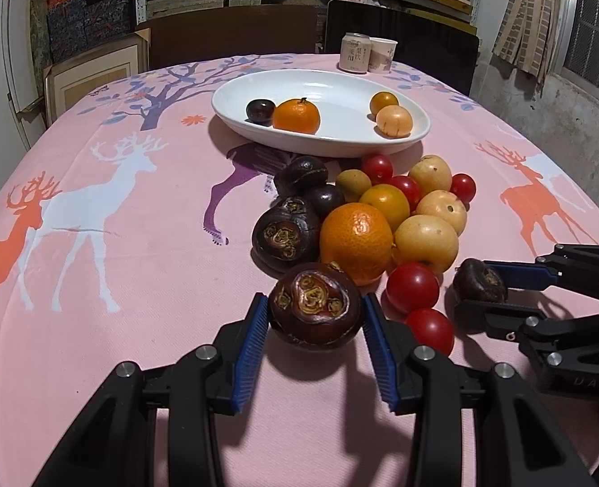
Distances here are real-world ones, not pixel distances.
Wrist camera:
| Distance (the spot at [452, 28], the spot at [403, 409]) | 178.3 centimetres |
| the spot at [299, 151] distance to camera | 22.7 centimetres |
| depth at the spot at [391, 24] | 100.7 centimetres |
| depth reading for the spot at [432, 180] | 20.0 centimetres |
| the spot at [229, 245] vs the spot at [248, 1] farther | The spot at [248, 1] |
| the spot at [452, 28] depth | 102.2 centimetres |
